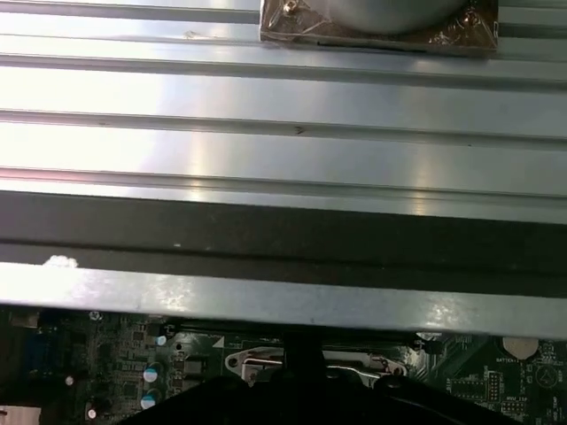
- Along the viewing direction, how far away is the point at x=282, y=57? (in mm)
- 239 millimeters
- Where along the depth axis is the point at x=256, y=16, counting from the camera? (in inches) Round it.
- 10 inches
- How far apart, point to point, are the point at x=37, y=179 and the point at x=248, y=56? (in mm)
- 165 millimeters
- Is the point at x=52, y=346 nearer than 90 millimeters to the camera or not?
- no
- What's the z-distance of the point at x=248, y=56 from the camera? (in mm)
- 240 millimeters
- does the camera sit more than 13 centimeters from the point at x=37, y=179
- yes
